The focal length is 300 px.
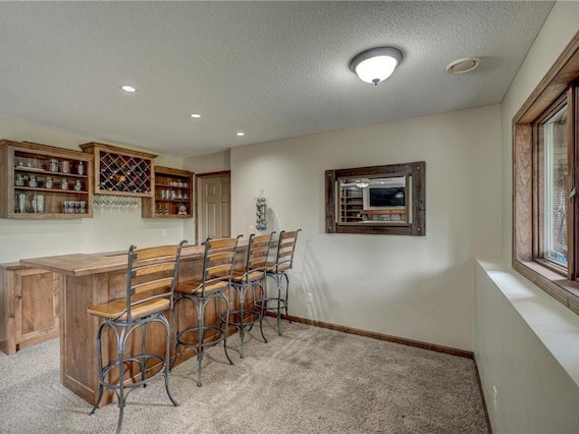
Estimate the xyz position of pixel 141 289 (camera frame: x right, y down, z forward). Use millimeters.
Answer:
(-971, 476, 1942)

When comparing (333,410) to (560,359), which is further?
(333,410)

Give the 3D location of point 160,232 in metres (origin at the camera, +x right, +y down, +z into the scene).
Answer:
(-2.13, 0.26, 4.90)

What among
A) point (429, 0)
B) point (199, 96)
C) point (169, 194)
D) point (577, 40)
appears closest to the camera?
point (577, 40)

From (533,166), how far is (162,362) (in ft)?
10.5

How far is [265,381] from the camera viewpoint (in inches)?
98.5

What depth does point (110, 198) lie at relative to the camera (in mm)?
4192

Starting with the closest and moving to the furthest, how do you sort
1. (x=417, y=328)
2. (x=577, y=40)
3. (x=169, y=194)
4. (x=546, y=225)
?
(x=577, y=40) < (x=546, y=225) < (x=417, y=328) < (x=169, y=194)

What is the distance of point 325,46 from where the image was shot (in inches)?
73.5

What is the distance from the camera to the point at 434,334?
3.13 meters

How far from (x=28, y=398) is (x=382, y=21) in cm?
351

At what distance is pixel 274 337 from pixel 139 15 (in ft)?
10.2

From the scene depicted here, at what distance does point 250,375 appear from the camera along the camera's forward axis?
2590mm

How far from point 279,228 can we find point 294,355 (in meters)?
1.67

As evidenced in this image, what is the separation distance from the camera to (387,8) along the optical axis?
154 cm

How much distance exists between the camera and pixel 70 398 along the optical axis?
7.29ft

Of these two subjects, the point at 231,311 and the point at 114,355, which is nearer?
the point at 114,355

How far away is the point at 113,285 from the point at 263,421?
1.46m

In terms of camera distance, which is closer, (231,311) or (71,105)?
(71,105)

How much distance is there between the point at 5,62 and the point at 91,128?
1.60 metres

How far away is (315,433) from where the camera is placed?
192cm

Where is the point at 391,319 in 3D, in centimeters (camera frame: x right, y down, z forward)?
(113, 113, 335)

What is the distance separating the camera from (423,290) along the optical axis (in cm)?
319
